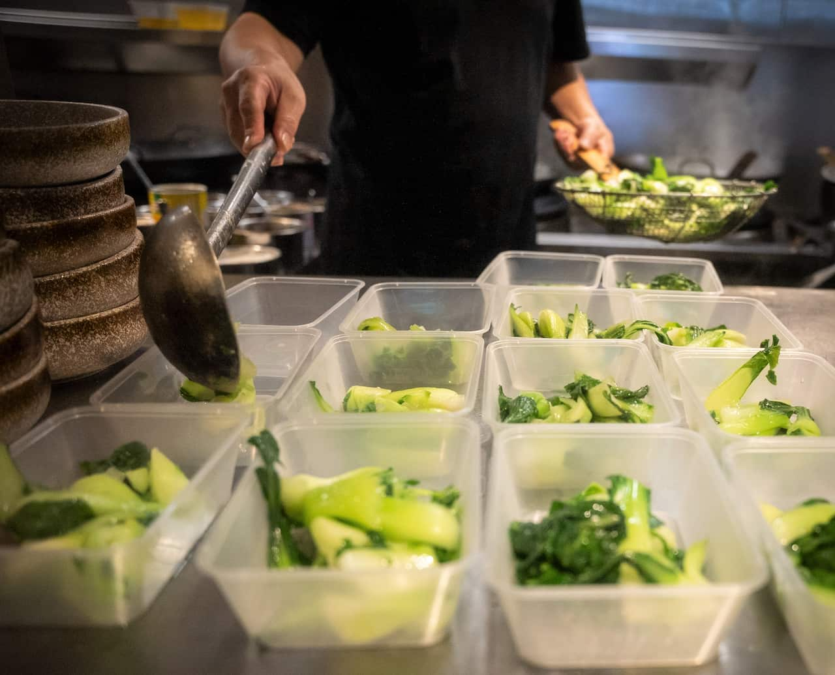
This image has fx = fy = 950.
[request] what depth is the cooked bok choy at column 355, row 519 at
In centimetres, please. Round it. Reply in plain English.
[reply] The camera sees the cooked bok choy at column 355, row 519 at a depth of 50 centimetres.
[request] what depth is the spot at pixel column 588, row 357 at
In centimetres, please. Round it. Reply in plain English.
[reply] The camera sees the spot at pixel column 588, row 357 at a depth of 71 centimetres.
[request] what depth is the clear plastic container at column 339, row 591 at
In centimetres, please. Round it. Reply in plain English.
[reply] The camera sees the clear plastic container at column 339, row 591 at a depth of 46 centimetres.
[request] what depth is the metal wire strainer basket at column 671, row 210 at
In centimetres, please. Round it. Reply in plain English.
[reply] The camera sees the metal wire strainer basket at column 671, row 210 at a depth of 100 centimetres.
